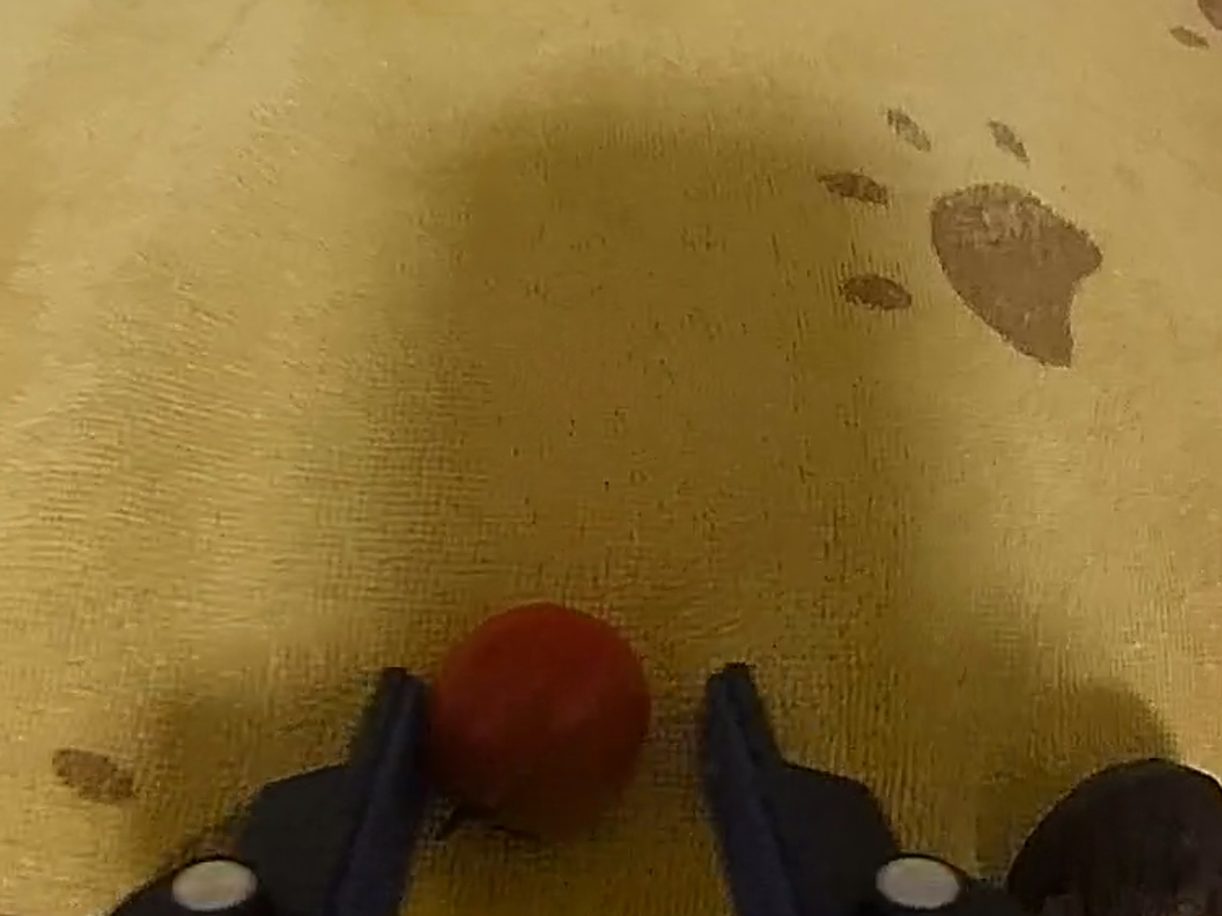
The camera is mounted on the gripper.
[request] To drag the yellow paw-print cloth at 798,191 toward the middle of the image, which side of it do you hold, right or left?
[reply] left
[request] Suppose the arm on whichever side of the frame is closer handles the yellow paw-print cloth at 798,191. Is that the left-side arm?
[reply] no
